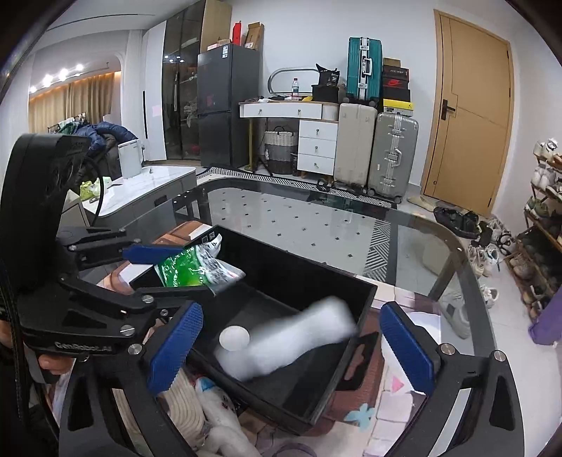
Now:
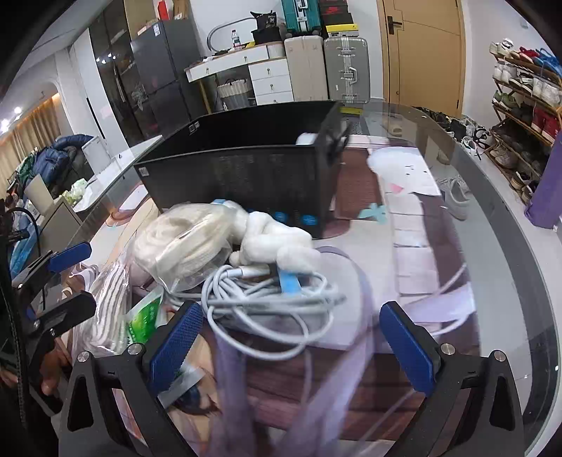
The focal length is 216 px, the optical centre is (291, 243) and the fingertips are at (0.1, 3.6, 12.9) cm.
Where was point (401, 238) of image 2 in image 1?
[373, 448]
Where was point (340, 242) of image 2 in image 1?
[315, 442]
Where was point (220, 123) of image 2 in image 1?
[244, 250]
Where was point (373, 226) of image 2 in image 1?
[353, 432]
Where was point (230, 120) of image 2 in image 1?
[254, 252]
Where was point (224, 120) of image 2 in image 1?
[249, 248]
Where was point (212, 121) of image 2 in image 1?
[235, 245]
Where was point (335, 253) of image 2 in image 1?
[304, 451]
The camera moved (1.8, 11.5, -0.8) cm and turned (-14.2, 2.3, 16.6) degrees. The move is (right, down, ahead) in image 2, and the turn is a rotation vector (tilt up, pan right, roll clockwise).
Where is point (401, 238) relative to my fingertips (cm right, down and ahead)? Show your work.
Same point in image 1: (373, 448)
Lens distortion: too large to triangulate
Depth by eye ≈ 15.1 cm
Right of the camera ≈ 8.5 cm
Down from the camera ≈ -0.4 cm
From the fingertips = (right, down, depth) - fingertips = (8.5, -0.4, 15.1) - (0.1, 3.6, 12.9) = (8.4, -4.0, 2.2) cm
Is that point where the fingertips would close? no
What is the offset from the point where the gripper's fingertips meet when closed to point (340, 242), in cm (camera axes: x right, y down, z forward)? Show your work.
Same point in image 1: (315, 442)
Lens distortion: too large to triangulate
Depth by eye ≈ 15.7 cm
Right of the camera = (x - centre x) · depth / focal length = (340 - 291) · 15.7 / 216 = 3.6 cm
Down from the camera = (y - centre y) · depth / focal length = (242 - 243) · 15.7 / 216 = -0.1 cm
From the fingertips = (right, down, depth) - fingertips = (3.6, -0.1, 15.7) - (0.1, 3.6, 12.9) = (3.5, -3.7, 2.8) cm
Is that point where the fingertips would close? no
